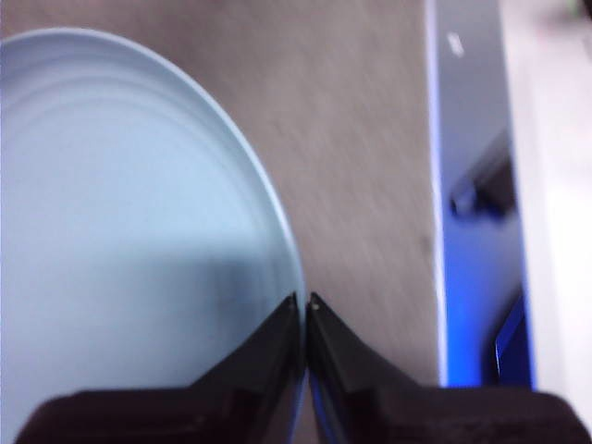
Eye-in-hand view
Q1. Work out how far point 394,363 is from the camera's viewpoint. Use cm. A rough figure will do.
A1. 27 centimeters

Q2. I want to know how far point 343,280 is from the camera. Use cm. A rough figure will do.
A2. 30 centimeters

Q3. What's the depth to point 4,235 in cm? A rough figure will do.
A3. 18 centimeters

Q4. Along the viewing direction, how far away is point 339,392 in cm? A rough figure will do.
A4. 8 centimeters

